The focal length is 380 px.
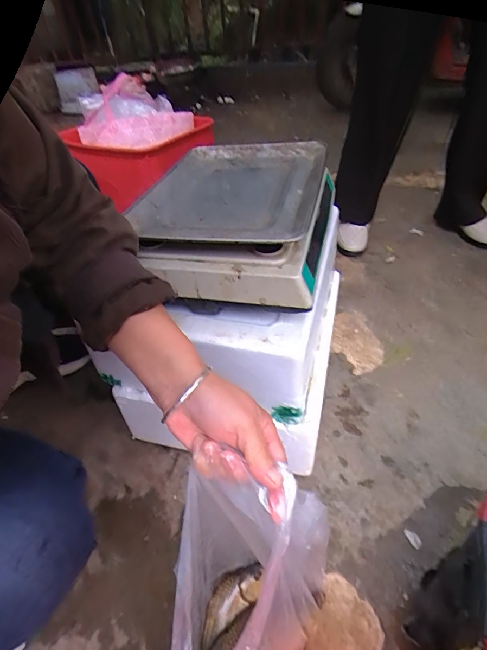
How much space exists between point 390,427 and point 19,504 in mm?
564

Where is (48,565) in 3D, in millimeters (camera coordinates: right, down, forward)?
(-125, 154, 242)

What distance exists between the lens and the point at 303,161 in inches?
23.51

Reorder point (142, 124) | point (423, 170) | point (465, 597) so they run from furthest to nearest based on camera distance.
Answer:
point (423, 170)
point (142, 124)
point (465, 597)

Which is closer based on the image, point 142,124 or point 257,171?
point 257,171

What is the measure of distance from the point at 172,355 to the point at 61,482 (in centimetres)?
12.9

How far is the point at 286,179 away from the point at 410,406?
1.454 ft

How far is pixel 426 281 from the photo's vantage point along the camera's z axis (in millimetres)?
926

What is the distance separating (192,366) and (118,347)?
0.07m

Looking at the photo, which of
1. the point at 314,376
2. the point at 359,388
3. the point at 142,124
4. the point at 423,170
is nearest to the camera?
the point at 314,376

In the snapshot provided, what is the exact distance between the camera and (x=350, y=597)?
47.2 cm

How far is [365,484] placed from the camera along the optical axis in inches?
22.65

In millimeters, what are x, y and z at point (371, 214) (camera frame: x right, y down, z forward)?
(433, -374, 1272)

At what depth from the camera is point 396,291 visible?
3.010 ft

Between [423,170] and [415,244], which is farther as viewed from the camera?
[423,170]

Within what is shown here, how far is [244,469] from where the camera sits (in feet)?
1.00

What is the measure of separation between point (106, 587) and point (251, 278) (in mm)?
450

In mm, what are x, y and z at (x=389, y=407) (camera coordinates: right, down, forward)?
(261, 146, 672)

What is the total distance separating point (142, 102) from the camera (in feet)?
2.97

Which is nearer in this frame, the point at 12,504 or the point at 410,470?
the point at 12,504

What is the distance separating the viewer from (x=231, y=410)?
0.30 m

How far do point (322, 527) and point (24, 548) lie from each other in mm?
308

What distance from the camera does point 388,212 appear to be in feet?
3.82
